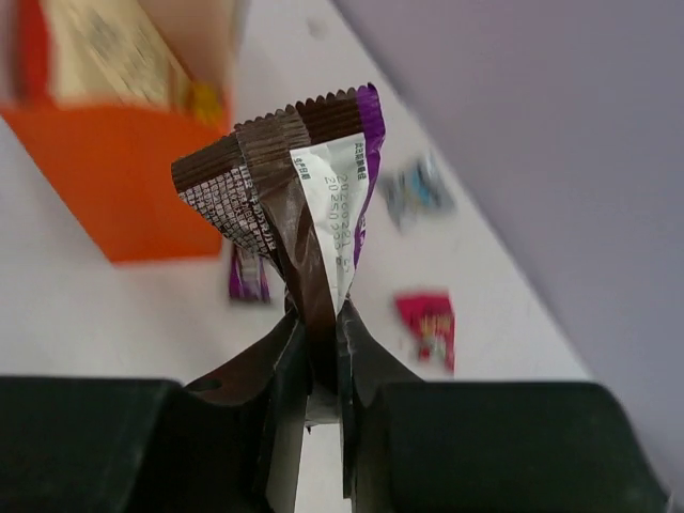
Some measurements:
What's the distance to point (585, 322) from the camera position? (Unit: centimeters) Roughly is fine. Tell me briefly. Point (585, 322) sits 57 cm from the camera.
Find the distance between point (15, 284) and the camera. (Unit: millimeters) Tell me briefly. From the lens, point (15, 284) is about 406 mm away.
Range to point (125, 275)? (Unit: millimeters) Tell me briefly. Point (125, 275) is at a depth of 436 mm.
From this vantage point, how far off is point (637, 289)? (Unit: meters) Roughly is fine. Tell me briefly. The distance from the camera to point (637, 289) is 0.48 m.
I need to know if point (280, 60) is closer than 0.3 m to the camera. No.
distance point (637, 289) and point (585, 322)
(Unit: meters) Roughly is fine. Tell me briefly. Between point (637, 289) and point (585, 322), the distance is 0.10 m.
